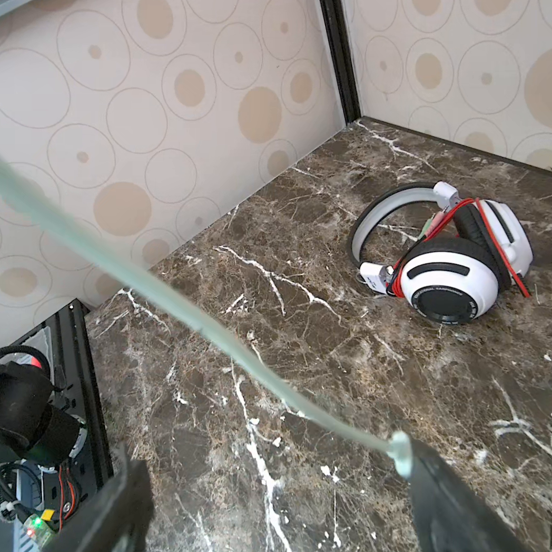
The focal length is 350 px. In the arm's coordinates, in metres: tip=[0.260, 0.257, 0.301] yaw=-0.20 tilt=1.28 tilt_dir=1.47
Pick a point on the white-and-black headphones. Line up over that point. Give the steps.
White-and-black headphones: at (452, 282)
Where the gripper would land: below the picture
Gap right in the picture ≈ 0.116 m
Gap up in the picture ≈ 0.213 m
Picture right, in the arm's axes = (cos(yaw), sin(yaw)) = (cos(-0.20), sin(-0.20)) = (0.980, -0.199)
Picture up, in the arm's axes = (-sin(yaw), cos(yaw)) = (0.199, 0.980)
Move = gap right · picture right + gap up · picture up = 0.116 · (0.980, -0.199) + 0.213 · (0.199, 0.980) = (0.156, 0.186) m
Goal = tip + move = (0.260, 0.257) + (0.156, 0.186) = (0.416, 0.443) m
Distance to move = √(0.156² + 0.186²) = 0.243 m
Lined up already (within 0.02 m)? 0.243 ≥ 0.02, so no
